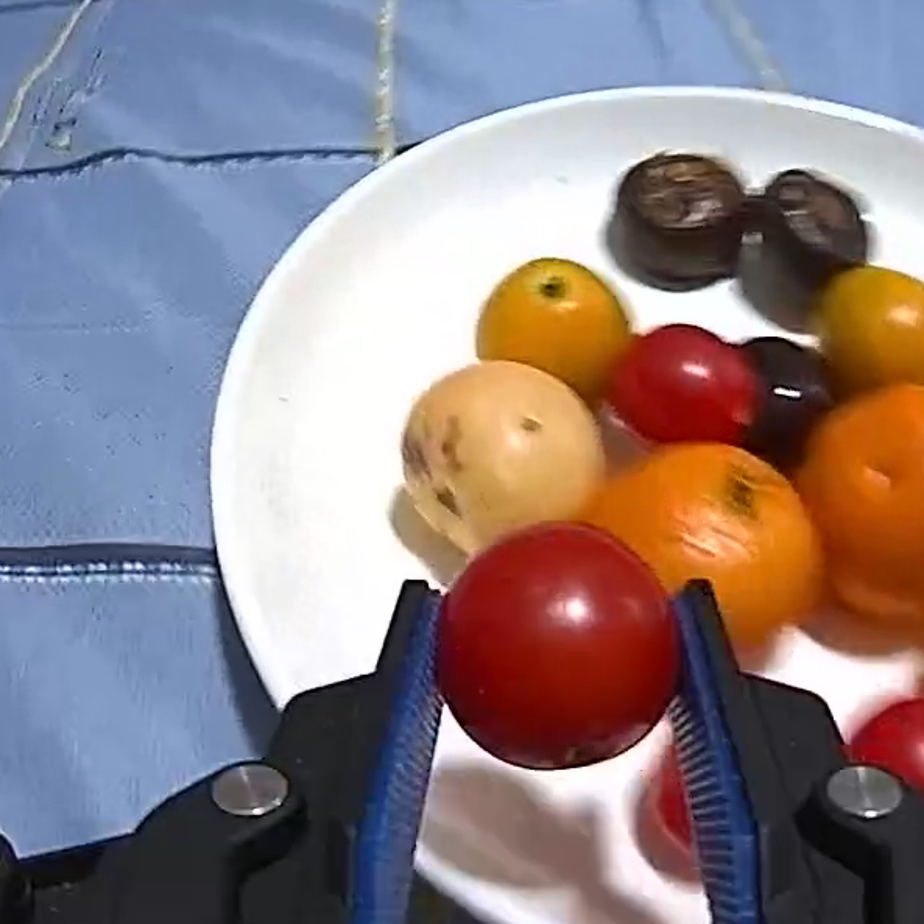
Q: Which half of the photo would a careless crop have to discard to lose the dark purple fruit near 683,209, right or left?
A: right
Q: Would the red tomato near 552,631 lead if the dark purple fruit near 683,209 and the red tomato near 552,631 got reeled in toward the camera together?
A: yes
Q: In a camera coordinate system whose z axis points into the scene, would the dark purple fruit near 683,209 sit at a lower z than the red tomato near 552,631?
A: no
